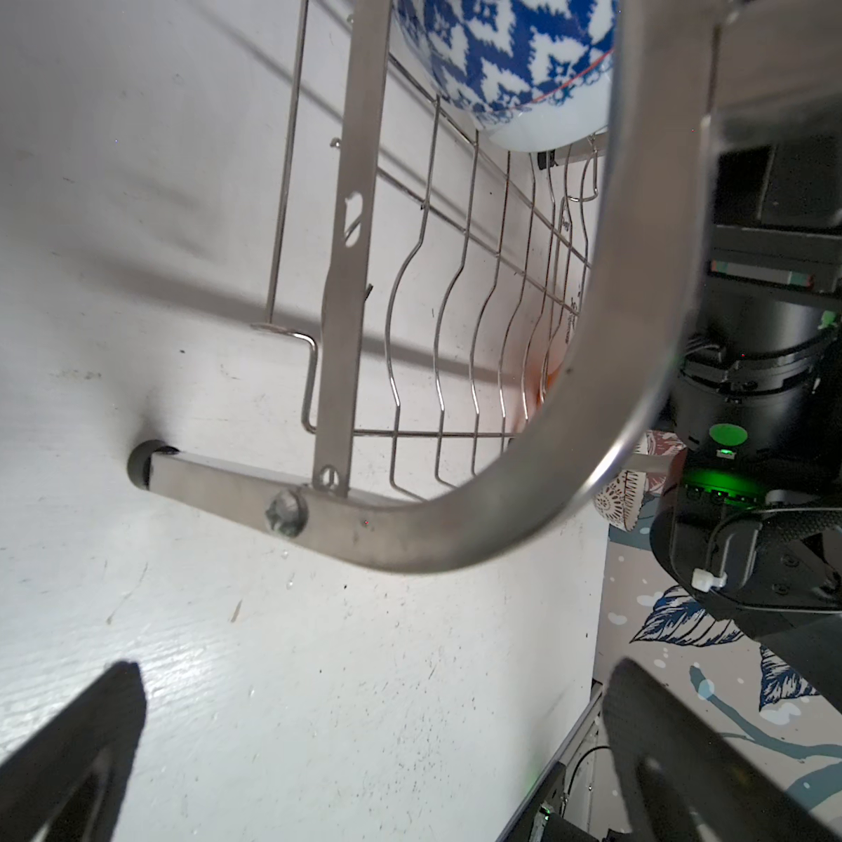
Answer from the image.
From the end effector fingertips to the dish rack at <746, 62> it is 10.8 cm.
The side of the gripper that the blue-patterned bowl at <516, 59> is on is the right.
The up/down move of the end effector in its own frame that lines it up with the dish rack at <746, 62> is 9.7 cm up.
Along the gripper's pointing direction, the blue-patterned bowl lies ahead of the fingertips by 10.4 cm.
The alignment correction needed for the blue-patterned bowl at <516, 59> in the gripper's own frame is 4.4 cm to the right and 11.2 cm up.
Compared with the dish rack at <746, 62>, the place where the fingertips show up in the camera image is lower.
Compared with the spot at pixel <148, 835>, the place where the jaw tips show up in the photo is higher.
